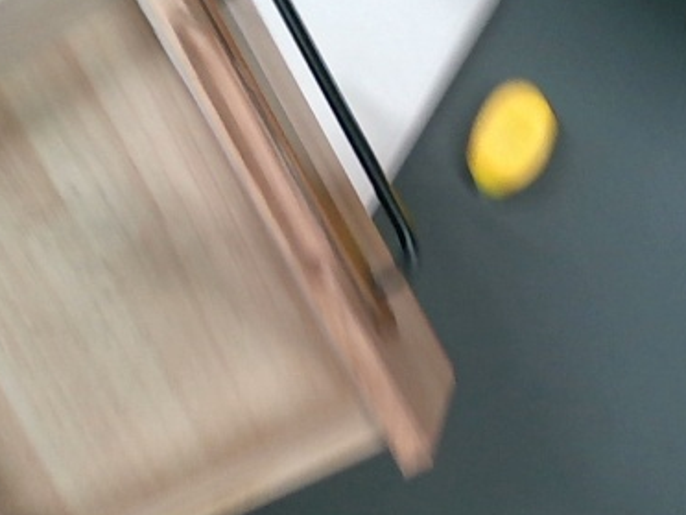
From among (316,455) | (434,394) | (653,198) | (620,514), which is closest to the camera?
(316,455)

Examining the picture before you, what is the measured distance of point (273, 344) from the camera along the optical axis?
1.218ft

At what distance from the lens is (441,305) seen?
0.605 m

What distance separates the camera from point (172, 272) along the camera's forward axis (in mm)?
379

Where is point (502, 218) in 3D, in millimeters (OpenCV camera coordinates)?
(133, -32, 583)

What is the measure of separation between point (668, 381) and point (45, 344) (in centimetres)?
46.6

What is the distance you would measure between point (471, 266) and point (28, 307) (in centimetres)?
33.8

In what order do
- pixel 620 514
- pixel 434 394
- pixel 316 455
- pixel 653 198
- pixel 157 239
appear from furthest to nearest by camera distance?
pixel 620 514 → pixel 653 198 → pixel 157 239 → pixel 434 394 → pixel 316 455

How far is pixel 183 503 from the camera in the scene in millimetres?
362

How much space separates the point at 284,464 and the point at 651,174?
38.3 cm

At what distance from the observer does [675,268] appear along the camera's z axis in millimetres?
553

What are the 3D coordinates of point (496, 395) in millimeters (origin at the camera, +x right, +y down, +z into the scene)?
(134, 121, 603)

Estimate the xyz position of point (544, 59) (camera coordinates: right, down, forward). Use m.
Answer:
(0.160, -0.156, 0.557)

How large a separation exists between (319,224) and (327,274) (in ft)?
0.069

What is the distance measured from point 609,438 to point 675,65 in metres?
0.311

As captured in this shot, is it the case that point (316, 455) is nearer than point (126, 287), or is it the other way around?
point (316, 455)

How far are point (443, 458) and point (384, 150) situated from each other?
0.275 meters

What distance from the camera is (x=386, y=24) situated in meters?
0.582

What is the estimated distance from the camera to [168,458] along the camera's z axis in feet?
1.297

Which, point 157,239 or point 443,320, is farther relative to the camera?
point 443,320

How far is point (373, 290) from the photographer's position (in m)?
0.325

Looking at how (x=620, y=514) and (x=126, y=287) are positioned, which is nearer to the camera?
(x=126, y=287)

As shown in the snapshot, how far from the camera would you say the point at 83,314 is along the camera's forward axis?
1.293 ft
